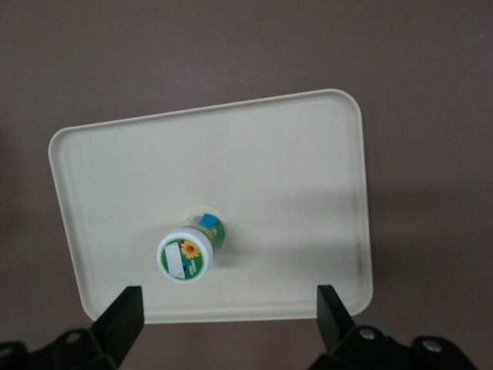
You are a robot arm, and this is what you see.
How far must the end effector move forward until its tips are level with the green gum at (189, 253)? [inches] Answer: roughly 5.3 in
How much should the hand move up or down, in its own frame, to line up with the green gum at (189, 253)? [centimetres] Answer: down: 3.1 cm
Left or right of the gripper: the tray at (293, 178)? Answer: right
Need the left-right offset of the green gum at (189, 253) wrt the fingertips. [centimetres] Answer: left: 5.0 cm
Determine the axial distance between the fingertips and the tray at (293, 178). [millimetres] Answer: roughly 202 mm
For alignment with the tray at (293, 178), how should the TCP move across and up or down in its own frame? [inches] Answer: right: 2.4 in, then up: 1.4 in
